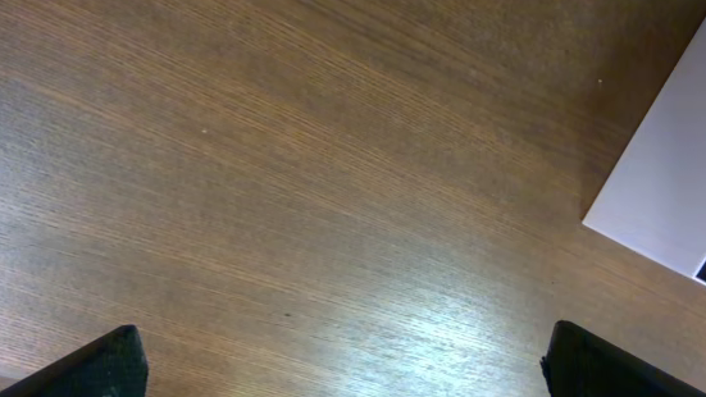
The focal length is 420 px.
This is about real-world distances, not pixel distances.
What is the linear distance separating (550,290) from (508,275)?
45 millimetres

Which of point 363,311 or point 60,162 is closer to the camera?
point 60,162

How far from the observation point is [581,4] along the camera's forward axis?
0.917 feet

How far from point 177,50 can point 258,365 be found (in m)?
0.226

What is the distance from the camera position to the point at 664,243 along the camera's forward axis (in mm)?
267

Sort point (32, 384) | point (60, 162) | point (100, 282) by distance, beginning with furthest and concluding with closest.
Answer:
point (100, 282) → point (60, 162) → point (32, 384)

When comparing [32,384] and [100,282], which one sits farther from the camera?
[100,282]

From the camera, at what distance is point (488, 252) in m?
0.323

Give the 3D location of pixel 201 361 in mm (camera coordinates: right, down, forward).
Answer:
(-111, 120, 302)

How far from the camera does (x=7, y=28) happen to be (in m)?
0.221

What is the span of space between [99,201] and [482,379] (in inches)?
12.94

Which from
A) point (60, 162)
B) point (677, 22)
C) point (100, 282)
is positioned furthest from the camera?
point (677, 22)

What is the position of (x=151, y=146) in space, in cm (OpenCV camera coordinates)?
(-12.3, -3.2, 25.3)

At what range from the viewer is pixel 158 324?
28.7 centimetres

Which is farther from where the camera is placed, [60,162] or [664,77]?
[664,77]

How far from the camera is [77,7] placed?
22.4cm

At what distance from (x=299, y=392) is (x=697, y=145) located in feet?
1.090

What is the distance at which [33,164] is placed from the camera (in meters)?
0.243

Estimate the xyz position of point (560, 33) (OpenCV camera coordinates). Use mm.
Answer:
(141, -112, 283)

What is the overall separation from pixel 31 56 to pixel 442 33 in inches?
9.46

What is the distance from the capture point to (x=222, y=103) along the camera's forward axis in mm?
253

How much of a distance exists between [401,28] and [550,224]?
7.46 inches

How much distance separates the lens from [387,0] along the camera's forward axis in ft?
0.835
